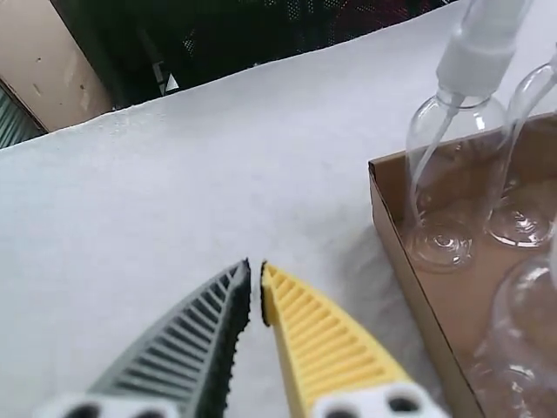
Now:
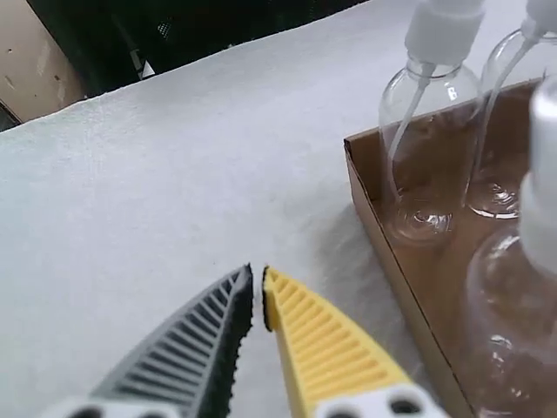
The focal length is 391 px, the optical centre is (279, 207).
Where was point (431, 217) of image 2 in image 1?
[451, 241]
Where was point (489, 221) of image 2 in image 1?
[511, 249]
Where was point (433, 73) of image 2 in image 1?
[462, 103]
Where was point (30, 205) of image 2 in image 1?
[56, 211]
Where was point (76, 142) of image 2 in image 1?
[102, 152]
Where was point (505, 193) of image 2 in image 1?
[527, 221]
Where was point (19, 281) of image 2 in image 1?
[43, 286]
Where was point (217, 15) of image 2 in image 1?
[242, 34]
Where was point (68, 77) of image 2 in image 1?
[92, 87]
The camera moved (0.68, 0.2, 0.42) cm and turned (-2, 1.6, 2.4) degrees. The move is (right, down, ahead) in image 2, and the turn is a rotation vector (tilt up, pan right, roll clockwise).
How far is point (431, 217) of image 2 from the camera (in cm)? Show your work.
In image 1: (451, 241)
Lens distortion: small
Without the rotation = (451, 241) rotated by (2, -1.6, -2.4) degrees = (439, 220)
Shift in x = 439 - 431 = 8 px, too small to triangulate
Depth ≈ 22.0 cm
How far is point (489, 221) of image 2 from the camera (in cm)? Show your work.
In image 1: (511, 249)
Lens distortion: small
Without the rotation = (511, 249) rotated by (2, -1.6, -2.4) degrees = (497, 225)
Shift in x = 497 - 489 = 8 px, too small to triangulate
Depth ≈ 21.7 cm
